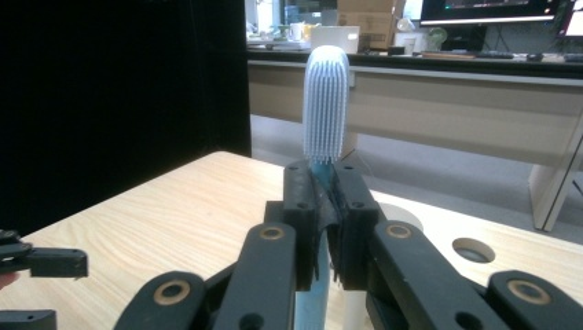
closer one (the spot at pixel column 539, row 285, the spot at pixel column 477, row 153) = spot at pixel column 539, row 285
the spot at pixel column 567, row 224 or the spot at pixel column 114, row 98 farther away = spot at pixel column 567, row 224
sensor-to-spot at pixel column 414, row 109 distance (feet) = 4.9
